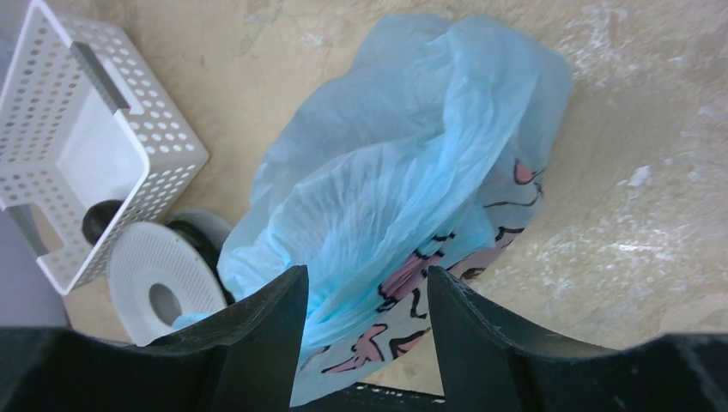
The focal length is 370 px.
Which way is the bag seen at x=403, y=172, left or right of the gripper jaws? right
How far in front of the end effector tip, along its axis, is the bag seen at x=403, y=172, in centimeters? Round it. 3
